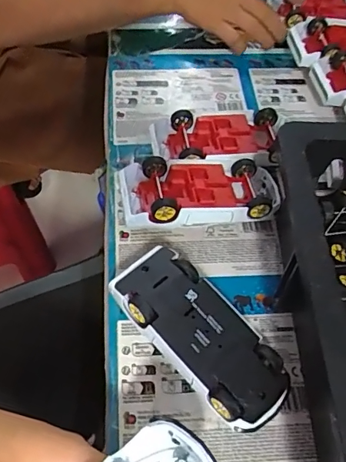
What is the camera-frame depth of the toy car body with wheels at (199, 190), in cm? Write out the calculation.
Edge pixels: (121, 196), (279, 191)
Actual span parallel to the image plane ≈ 12.9 cm
Apparent span = √((279 - 121)² + (196 - 191)²) = 158 px
Focal length ≈ 460 px
Distance from the camera = focal length · actual span / apparent span = 460 · 12.9 / 158 = 37.6 cm
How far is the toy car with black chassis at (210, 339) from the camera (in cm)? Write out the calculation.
Edge pixels: (133, 262), (275, 416)
Actual span parallel to the image plane ≈ 14.0 cm
Apparent span = √((275 - 133)² + (416 - 262)²) = 209 px
Distance from the camera = focal length · actual span / apparent span = 460 · 14.0 / 209 = 30.8 cm
